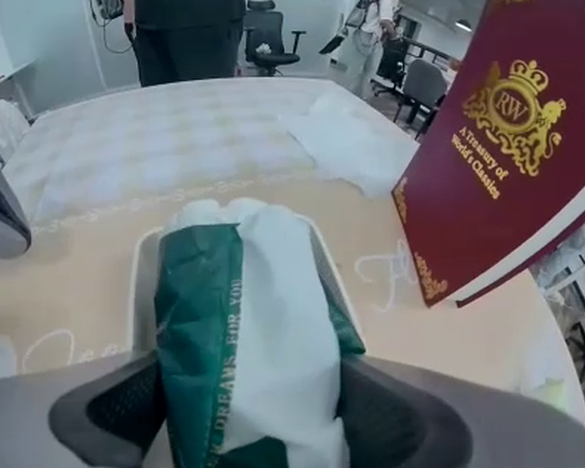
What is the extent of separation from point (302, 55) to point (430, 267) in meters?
3.752

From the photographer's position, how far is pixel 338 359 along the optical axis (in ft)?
0.266

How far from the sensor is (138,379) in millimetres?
56

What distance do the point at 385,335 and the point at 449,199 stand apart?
140 mm

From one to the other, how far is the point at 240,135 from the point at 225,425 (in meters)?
0.349

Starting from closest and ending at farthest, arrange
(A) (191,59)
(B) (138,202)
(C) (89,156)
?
(B) (138,202)
(C) (89,156)
(A) (191,59)

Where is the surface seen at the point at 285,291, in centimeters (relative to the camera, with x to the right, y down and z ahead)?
(-0.3, 2.2, 8.4)

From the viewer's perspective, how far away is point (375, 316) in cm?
19.2

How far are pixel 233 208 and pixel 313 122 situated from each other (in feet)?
1.148

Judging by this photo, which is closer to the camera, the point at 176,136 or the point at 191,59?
the point at 176,136

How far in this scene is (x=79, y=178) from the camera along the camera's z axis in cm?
21.5

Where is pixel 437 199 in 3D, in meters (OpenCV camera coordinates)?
(0.149, -0.036, 0.216)

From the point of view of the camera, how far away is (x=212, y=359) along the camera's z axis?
63mm

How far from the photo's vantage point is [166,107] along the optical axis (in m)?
0.356

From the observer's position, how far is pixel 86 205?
195 millimetres

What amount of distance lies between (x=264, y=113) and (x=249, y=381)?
1.389ft

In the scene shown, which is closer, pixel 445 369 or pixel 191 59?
pixel 445 369

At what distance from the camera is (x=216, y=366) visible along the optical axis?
0.202ft

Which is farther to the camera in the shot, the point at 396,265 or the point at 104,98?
the point at 104,98

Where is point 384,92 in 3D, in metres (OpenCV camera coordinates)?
(1.540, -2.287, 3.301)

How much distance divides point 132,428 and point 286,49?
141.33 inches

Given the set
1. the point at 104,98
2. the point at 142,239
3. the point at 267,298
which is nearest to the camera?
the point at 267,298

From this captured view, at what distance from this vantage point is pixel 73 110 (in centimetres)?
32.3
